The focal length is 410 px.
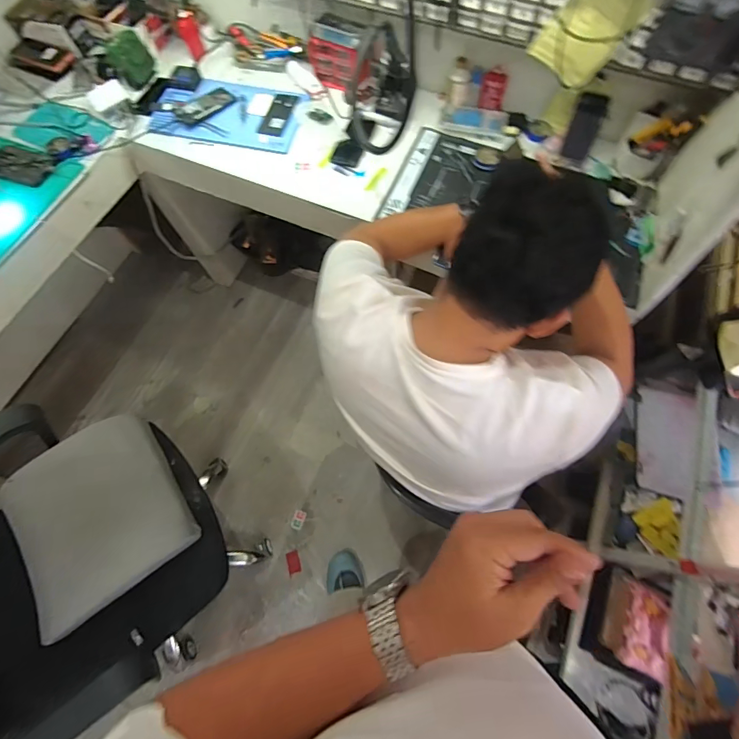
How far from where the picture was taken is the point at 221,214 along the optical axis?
147.0 centimetres

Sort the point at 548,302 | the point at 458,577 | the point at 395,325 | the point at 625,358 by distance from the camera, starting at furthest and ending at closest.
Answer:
the point at 625,358
the point at 395,325
the point at 548,302
the point at 458,577

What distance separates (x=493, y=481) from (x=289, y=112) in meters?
1.024

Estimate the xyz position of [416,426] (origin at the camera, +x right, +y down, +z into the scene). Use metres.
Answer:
(0.068, 0.073, 0.583)

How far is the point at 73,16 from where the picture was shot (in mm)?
1113

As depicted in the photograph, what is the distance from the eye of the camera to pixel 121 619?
0.908 meters

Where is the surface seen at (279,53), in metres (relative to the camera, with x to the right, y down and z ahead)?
(-0.253, -0.904, 1.090)

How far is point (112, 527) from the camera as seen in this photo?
914 millimetres

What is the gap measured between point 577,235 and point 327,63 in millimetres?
953

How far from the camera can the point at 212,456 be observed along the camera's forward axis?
5.067 feet

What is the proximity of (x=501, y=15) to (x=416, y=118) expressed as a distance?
31.9 centimetres

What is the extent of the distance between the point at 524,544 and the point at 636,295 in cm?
77.7

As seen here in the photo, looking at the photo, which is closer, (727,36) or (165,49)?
(727,36)

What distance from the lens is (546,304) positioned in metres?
0.500

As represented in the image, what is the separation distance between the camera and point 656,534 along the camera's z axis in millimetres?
1019

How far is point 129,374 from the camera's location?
5.352 feet

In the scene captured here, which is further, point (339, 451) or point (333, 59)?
point (339, 451)

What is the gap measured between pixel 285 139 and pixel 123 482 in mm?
883

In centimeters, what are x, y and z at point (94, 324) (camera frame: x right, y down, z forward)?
(-113.7, -20.6, 176.9)

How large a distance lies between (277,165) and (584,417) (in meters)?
0.873

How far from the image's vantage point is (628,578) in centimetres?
106.1

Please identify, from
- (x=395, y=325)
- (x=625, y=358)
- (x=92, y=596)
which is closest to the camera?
(x=395, y=325)

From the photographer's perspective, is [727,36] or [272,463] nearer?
[727,36]
